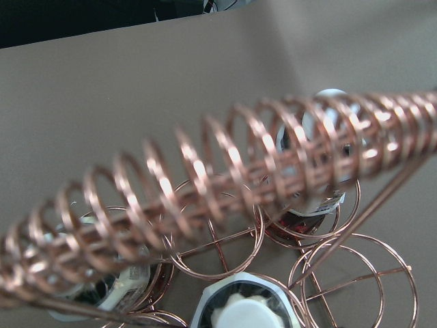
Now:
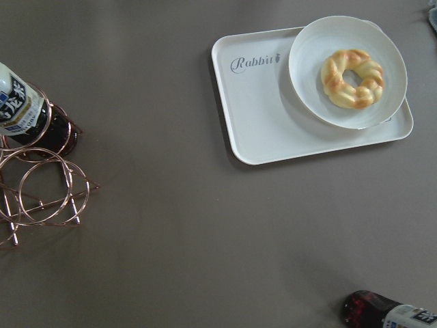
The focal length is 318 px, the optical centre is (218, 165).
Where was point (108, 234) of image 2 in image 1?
out of view
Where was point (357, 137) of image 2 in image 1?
out of view
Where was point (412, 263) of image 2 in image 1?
out of view
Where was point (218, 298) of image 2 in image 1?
out of view
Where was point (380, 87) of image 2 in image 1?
out of view
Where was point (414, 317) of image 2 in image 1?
out of view
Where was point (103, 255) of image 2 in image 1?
out of view
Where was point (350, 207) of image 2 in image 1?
out of view
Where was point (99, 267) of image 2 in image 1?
out of view
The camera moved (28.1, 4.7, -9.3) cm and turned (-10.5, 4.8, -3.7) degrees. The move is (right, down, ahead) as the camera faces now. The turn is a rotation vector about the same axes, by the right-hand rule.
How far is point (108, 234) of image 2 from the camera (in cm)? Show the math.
Same point in image 1: out of view, so can't triangulate
Depth ~ 45.2 cm
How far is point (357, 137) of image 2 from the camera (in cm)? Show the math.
Same point in image 1: out of view, so can't triangulate
Depth ~ 51.4 cm
